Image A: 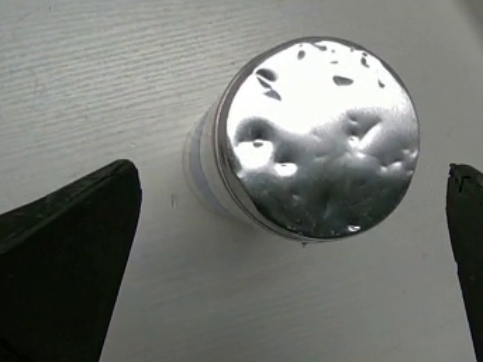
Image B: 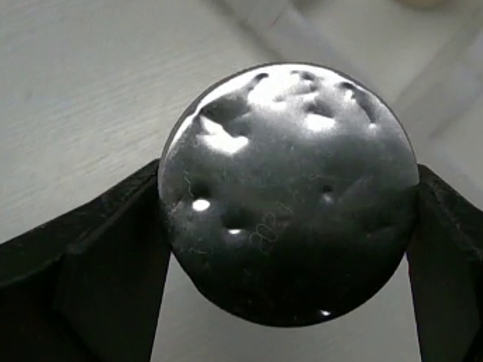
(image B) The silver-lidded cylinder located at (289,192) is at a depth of 121 mm.
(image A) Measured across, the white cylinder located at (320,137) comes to 58 mm.
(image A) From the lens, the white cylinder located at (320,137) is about 151 mm away.
